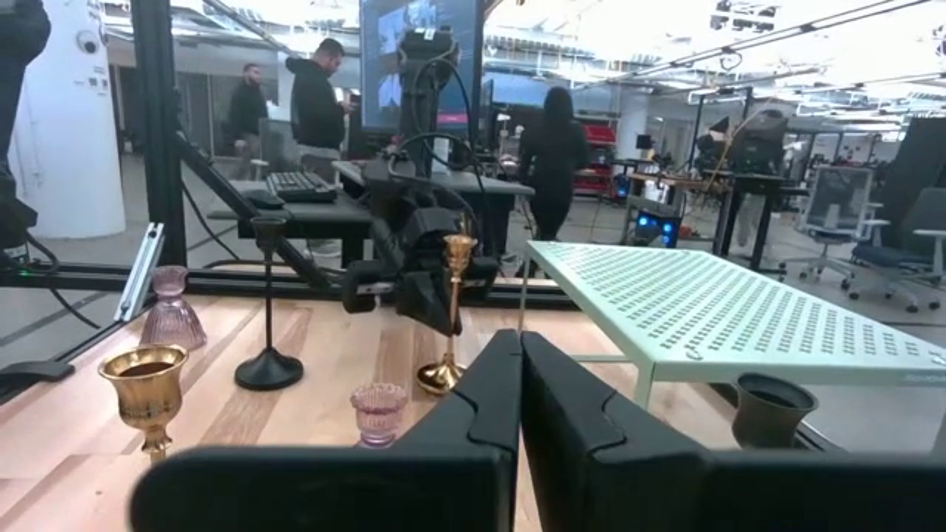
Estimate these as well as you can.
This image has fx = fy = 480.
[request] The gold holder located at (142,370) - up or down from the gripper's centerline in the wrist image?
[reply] down
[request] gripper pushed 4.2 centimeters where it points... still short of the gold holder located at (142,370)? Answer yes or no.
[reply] yes
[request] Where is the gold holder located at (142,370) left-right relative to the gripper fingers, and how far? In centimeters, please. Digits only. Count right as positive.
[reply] -16.1
